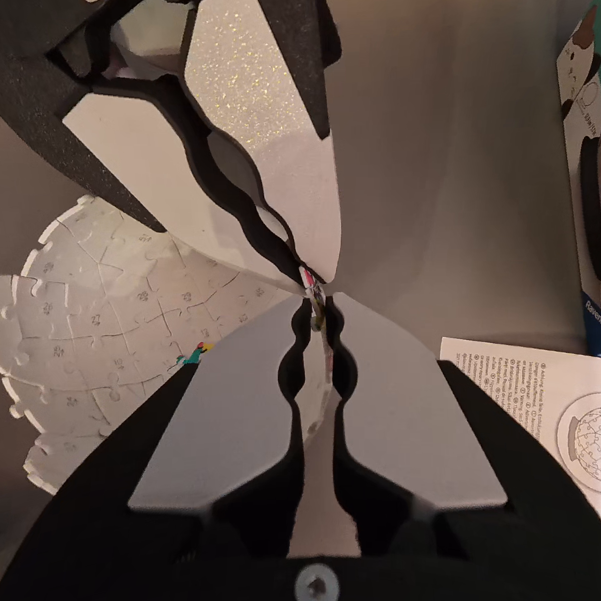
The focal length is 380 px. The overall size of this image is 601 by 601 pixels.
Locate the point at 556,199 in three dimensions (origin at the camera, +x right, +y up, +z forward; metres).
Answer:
(0.155, 0.060, 0.225)

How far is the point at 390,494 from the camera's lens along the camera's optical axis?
6.3 centimetres

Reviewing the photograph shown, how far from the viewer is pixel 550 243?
0.718 ft

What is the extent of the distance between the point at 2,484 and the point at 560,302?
0.341 metres

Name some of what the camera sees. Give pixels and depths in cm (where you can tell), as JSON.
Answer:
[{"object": "small coloured puzzle fragment", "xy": [315, 300]}, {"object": "grey tabletop", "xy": [434, 113], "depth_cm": 25.0}]

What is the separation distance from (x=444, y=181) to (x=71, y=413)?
23.4 centimetres

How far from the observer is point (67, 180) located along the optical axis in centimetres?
27.5

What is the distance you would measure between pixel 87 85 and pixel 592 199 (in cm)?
23.6

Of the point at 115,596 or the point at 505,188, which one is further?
the point at 505,188

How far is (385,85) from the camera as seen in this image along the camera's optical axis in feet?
0.852

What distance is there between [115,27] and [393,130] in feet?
0.573

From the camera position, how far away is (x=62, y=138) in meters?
0.118

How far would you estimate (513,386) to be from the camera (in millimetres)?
201

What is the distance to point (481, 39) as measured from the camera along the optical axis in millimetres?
258

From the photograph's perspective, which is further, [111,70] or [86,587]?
[111,70]

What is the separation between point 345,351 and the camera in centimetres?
9.9

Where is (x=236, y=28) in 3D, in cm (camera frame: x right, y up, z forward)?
(-1.5, 6.6, 10.0)

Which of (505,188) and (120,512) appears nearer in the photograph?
(120,512)
